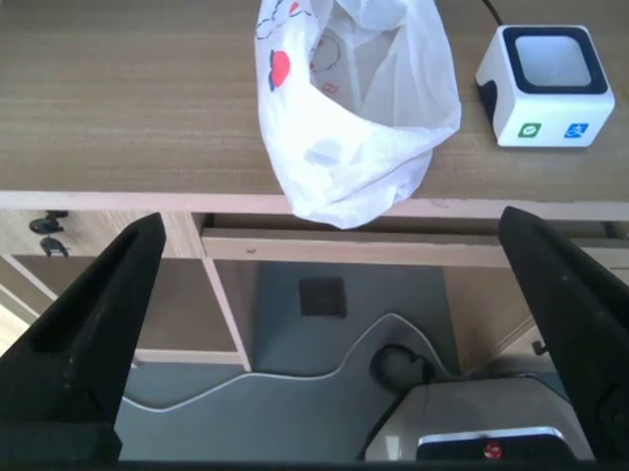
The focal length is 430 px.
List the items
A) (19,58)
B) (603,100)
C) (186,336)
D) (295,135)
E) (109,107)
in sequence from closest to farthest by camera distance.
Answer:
(295,135) → (603,100) → (109,107) → (19,58) → (186,336)

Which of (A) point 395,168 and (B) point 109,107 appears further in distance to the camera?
(B) point 109,107

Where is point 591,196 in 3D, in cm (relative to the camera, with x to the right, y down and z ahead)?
(25.8, -3.6, 41.9)

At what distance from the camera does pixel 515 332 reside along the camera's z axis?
768 mm

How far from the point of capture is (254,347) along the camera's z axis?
40.14 inches

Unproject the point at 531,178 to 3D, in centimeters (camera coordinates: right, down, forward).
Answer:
(20.7, -5.4, 42.7)

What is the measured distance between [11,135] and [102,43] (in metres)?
0.17

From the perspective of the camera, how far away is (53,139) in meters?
0.43

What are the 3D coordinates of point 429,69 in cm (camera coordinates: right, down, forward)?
(11.8, -17.1, 45.8)

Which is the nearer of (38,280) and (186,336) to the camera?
(38,280)

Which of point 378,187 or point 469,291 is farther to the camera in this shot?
point 469,291

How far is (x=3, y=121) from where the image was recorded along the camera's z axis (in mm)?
442

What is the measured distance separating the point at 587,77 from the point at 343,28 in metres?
0.27

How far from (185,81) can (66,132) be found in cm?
14.0

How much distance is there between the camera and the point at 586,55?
0.43m

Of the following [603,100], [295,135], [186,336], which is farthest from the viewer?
[186,336]

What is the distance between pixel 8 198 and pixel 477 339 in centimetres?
85.8

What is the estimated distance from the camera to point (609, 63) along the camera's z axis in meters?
0.54

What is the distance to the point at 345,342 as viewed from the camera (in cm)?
104.0

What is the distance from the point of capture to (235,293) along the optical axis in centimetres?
72.4

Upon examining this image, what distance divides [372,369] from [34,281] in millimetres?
713

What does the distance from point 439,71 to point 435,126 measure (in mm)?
75

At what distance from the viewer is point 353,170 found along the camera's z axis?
33.0cm
